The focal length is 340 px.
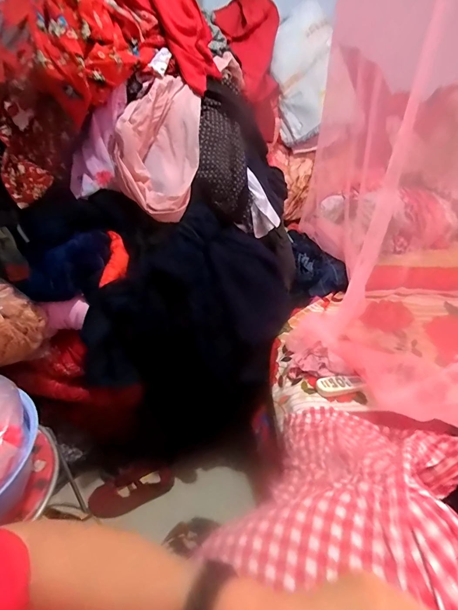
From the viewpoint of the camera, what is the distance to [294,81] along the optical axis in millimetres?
1401

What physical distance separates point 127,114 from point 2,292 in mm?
475

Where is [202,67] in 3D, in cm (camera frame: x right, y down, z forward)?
(-6.7, -59.2, 84.4)

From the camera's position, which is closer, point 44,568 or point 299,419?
point 44,568

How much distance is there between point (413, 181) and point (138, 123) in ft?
4.132

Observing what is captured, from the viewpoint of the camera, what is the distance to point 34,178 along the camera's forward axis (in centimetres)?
77.1

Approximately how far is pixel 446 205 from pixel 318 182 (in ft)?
1.756

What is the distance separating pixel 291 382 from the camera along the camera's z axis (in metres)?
0.749

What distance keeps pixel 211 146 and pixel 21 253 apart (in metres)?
0.498

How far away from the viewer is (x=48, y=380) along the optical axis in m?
0.863

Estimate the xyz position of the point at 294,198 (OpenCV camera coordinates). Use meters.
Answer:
(0.283, -0.464, 1.471)

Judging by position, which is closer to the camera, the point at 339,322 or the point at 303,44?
the point at 339,322

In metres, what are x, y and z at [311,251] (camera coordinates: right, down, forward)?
(0.272, -0.178, 1.118)

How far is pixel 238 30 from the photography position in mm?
1389

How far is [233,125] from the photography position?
0.853 m

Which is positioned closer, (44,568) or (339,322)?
(44,568)

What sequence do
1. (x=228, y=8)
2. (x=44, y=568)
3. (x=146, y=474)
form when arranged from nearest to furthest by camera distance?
(x=44, y=568), (x=146, y=474), (x=228, y=8)

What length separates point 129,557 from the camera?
273 mm

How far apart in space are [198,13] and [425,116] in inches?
44.74

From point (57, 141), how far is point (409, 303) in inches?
39.82

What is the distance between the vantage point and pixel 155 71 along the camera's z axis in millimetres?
781

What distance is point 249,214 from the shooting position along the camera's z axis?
88.0 cm

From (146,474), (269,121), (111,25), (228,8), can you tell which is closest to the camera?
(111,25)
